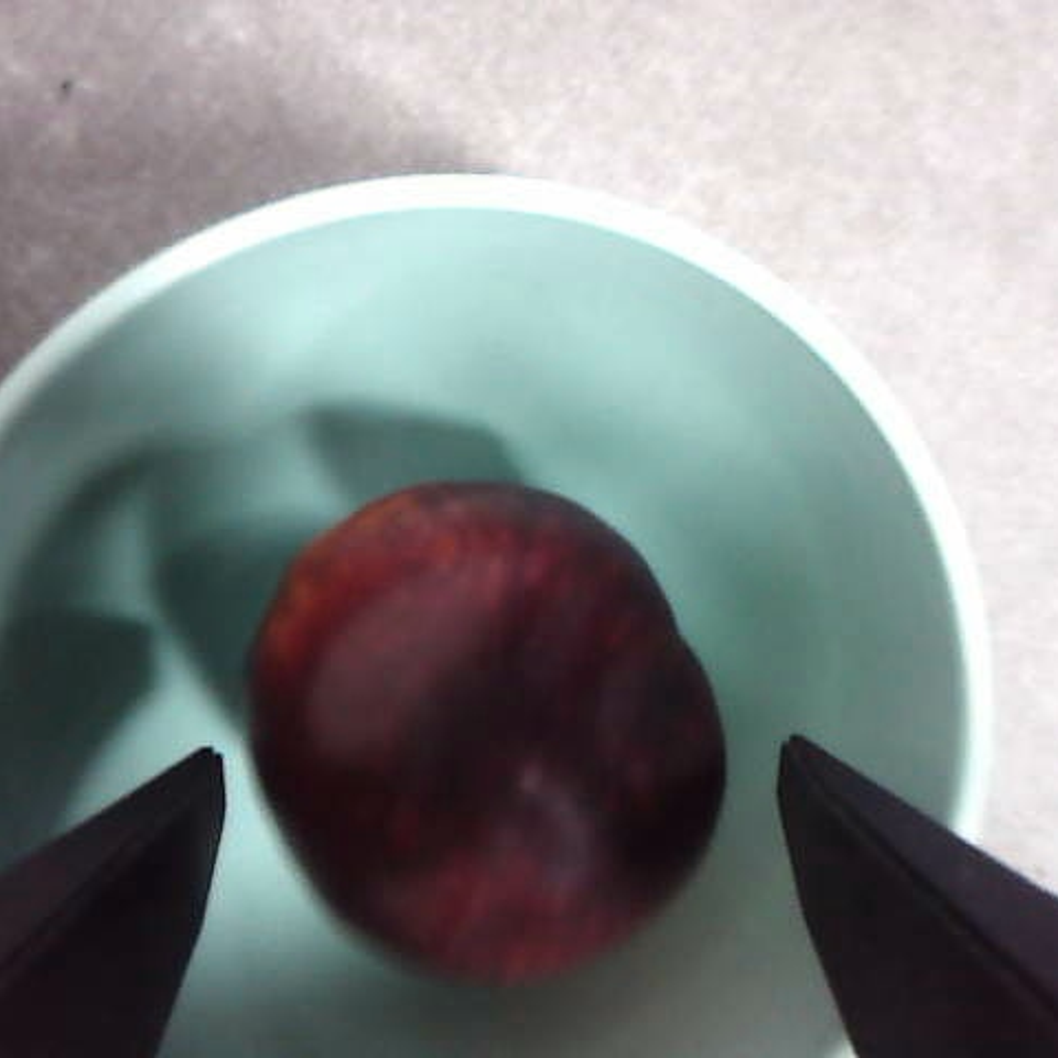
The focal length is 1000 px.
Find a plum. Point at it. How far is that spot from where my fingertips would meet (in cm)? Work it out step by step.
Where the fingertips would meet: pixel (514, 771), depth ≈ 12.3 cm
Plum: pixel (483, 750), depth ≈ 10.4 cm
Ahead = object depth - fingertip depth = 10.4 - 12.3 = -1.9 cm
Right of the fingertips ≈ -0.3 cm
Down from the fingertips ≈ -0.7 cm
Distance = sqrt(ahead^2 + right^2 + down^2) = sqrt((-1.9)^2 + (-0.3)^2 + (-0.7)^2) = 2.0 cm
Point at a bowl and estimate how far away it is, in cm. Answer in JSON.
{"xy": [448, 199], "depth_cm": 10.5}
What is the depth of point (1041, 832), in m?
0.190
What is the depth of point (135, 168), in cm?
15.1
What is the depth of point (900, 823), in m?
0.098
